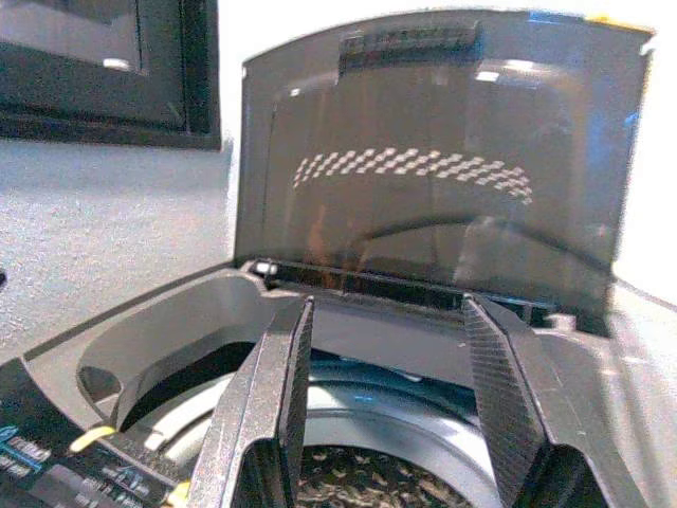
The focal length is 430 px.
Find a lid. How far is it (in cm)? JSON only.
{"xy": [440, 147], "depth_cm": 42.5}
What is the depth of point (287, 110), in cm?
50.4
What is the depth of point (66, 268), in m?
0.524
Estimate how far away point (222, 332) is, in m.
0.506
